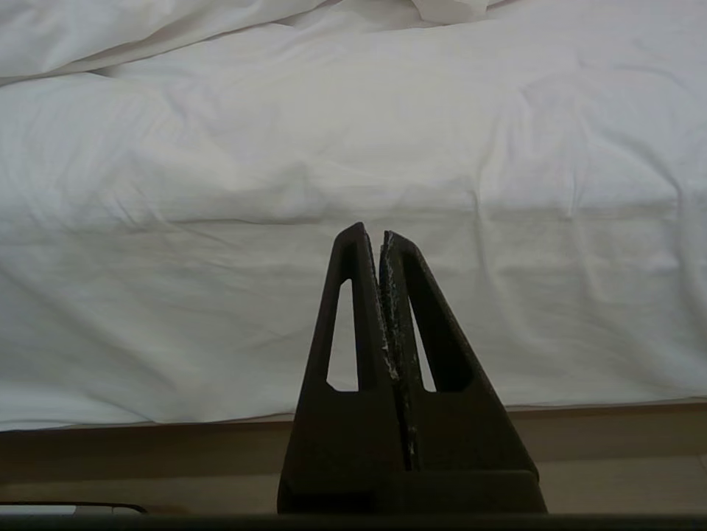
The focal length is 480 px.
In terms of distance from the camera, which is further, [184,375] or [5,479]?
[5,479]

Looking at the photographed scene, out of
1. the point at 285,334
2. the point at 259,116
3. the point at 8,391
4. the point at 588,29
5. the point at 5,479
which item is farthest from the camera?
the point at 5,479

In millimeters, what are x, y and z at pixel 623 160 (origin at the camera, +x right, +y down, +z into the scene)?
(197, -77, 349)

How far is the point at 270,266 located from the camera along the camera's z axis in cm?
36.2

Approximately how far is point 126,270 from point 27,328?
121 millimetres

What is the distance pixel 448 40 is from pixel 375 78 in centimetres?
13.1

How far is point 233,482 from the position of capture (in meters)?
0.73

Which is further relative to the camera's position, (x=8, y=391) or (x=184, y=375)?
(x=8, y=391)

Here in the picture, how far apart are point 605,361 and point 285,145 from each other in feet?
1.10

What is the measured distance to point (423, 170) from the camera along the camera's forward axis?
0.34 metres

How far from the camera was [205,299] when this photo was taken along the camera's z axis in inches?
14.88

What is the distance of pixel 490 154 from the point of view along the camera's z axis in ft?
1.14

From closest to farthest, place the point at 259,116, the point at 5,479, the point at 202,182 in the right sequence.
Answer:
the point at 202,182 → the point at 259,116 → the point at 5,479

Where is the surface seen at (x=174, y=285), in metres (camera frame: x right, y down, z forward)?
(-0.141, 0.016, 0.370)

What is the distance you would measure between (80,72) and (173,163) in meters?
0.18

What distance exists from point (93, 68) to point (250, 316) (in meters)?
0.27

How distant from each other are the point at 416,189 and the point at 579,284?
156 millimetres

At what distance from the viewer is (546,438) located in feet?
2.38

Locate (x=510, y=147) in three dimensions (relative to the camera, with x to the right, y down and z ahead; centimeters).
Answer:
(11.5, -8.7, 35.1)

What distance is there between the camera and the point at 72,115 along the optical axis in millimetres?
369

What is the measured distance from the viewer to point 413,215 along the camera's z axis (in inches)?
13.40

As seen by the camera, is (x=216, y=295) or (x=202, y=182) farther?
(x=216, y=295)

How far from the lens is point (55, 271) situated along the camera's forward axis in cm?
35.4
